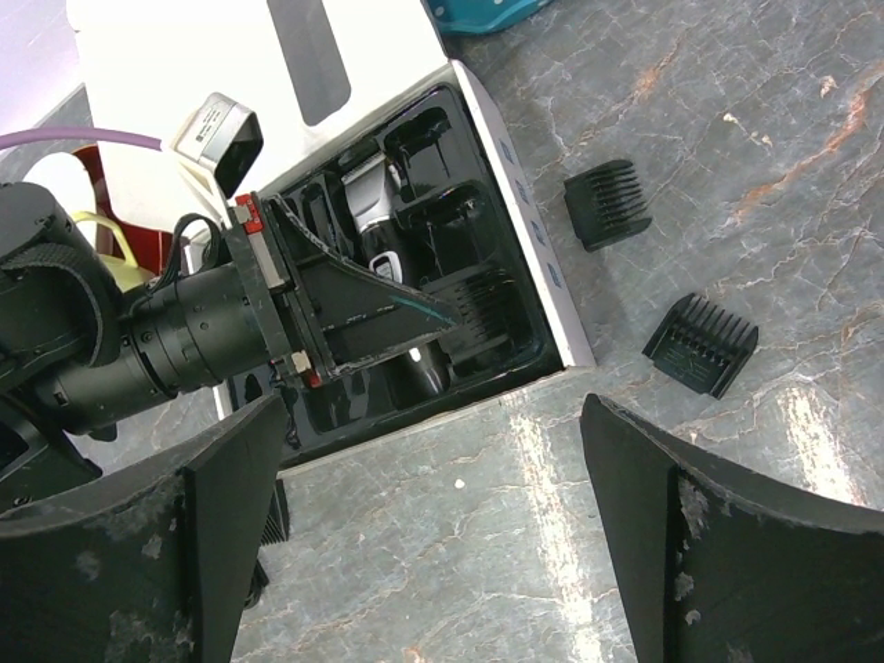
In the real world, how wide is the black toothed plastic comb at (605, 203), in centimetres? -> 4.5 centimeters
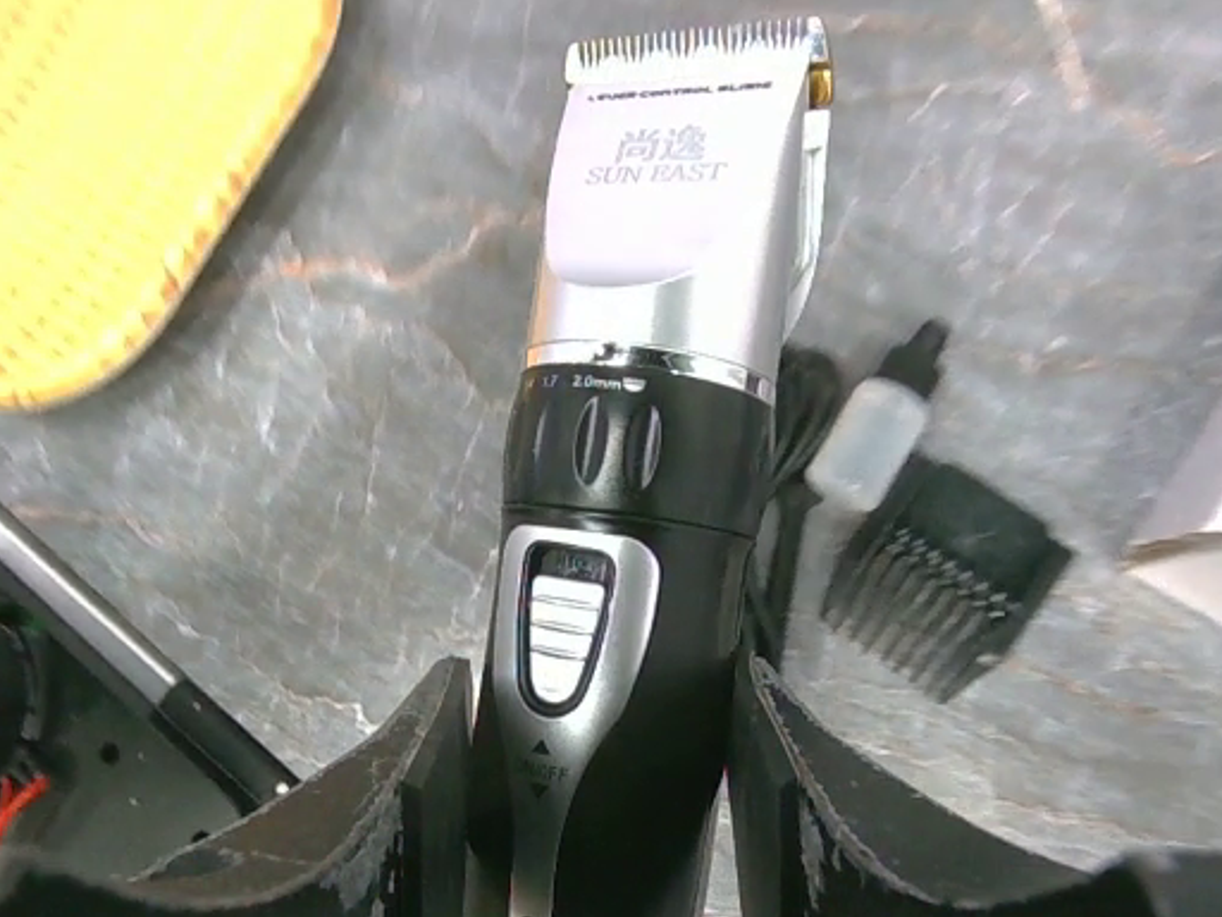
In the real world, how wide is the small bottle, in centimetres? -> 2.0 centimeters
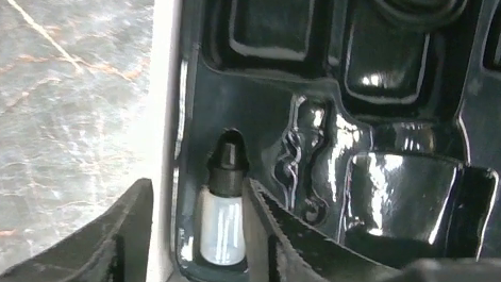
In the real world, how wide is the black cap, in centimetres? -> 1.6 centimeters
